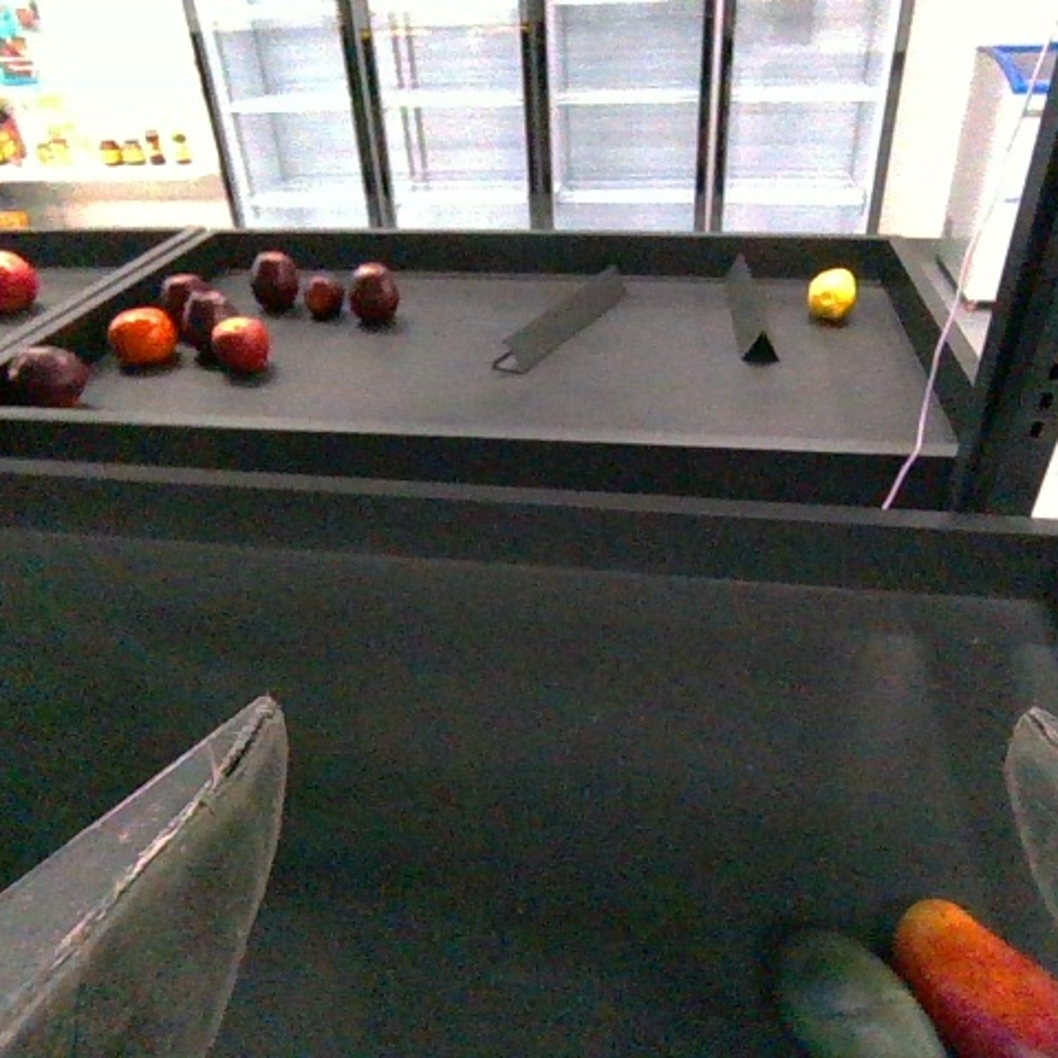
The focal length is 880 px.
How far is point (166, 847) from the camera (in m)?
0.073
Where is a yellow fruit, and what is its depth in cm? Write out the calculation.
Position in the image: (834, 294)
Endpoints: (832, 270), (832, 325)
Apparent span = 325 - 270 = 55 px
True span: about 8.0 cm
Depth = focal length * true span / apparent span = 880 * 8.0 / 55 = 128.0 cm
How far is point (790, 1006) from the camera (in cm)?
44.2
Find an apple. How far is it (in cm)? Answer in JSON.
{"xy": [241, 344], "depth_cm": 117.7}
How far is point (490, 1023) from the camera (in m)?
0.466
